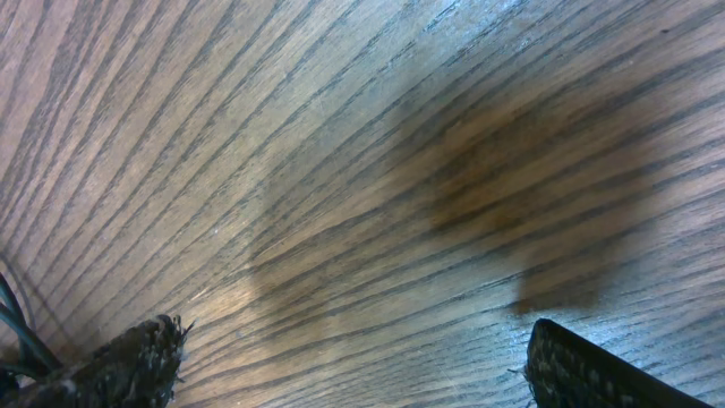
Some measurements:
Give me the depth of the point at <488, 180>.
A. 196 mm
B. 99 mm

B.

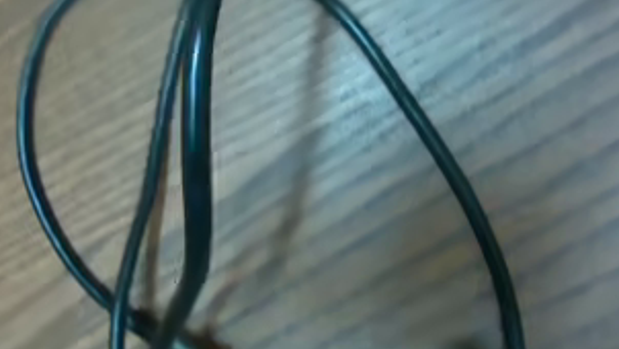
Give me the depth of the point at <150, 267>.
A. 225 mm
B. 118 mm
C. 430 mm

A.

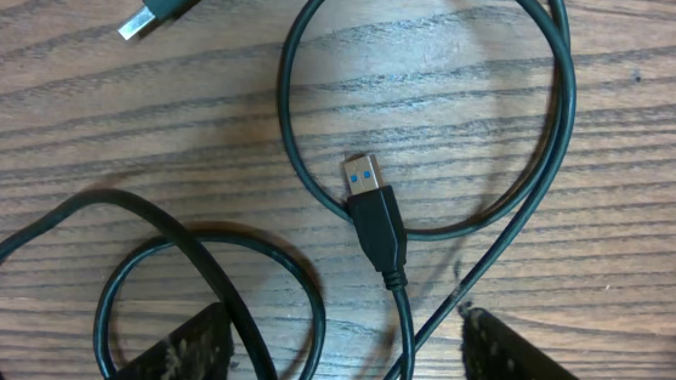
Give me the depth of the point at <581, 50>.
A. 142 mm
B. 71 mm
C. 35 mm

A.

